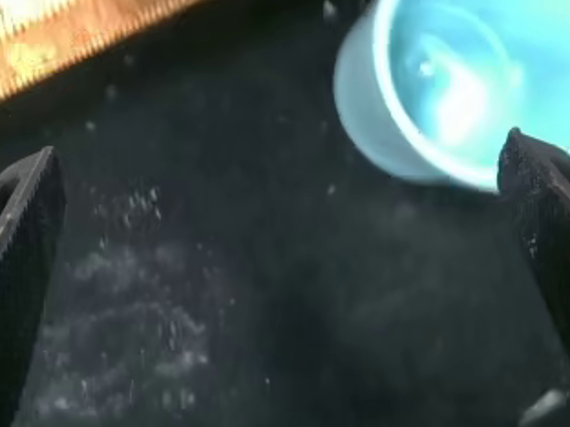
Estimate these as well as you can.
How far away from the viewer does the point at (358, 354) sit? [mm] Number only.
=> 266
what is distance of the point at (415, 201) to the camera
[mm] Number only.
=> 266
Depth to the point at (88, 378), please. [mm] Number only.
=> 252
